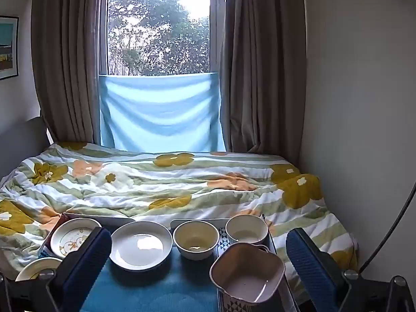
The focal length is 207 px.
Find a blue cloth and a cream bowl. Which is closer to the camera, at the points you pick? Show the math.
Blue cloth: at (164, 311), depth ≈ 36.2 cm
Cream bowl: at (196, 239), depth ≈ 53.7 cm
Compare the depths: 36.2 < 53.7
Answer: blue cloth
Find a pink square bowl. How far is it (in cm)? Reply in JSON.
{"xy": [248, 273], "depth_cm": 44.8}
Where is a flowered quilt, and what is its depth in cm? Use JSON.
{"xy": [164, 184], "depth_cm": 116.9}
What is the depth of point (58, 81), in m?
1.26
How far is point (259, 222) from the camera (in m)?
0.55
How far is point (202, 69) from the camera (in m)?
1.51
